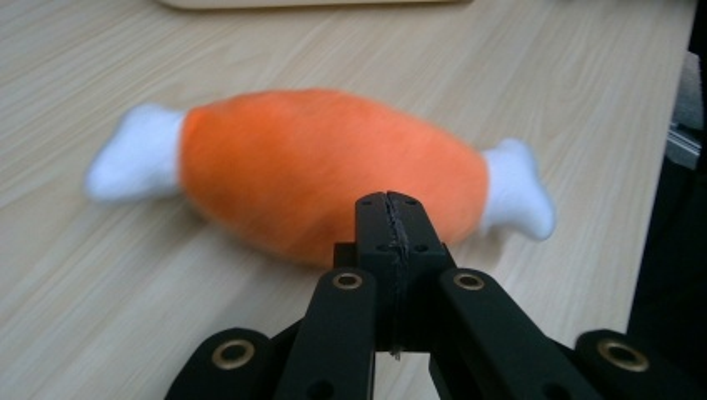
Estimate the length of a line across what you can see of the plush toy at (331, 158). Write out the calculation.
Real span ≈ 6.7 cm
Opposite edges: (303, 261), (349, 94)
Span in the image = √((349 - 303)² + (261 - 94)²) = 173 px
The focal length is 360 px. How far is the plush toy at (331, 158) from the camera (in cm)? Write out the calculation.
Depth = focal length · real span / span in the image = 360 · 6.7 / 173 = 13.9 cm
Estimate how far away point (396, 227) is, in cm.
9.1
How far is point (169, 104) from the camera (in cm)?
19.1
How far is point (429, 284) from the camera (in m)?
0.081
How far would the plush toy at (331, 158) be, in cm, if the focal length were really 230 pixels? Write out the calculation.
Depth = focal length · real span / span in the image = 230 · 6.7 / 173 = 8.9 cm
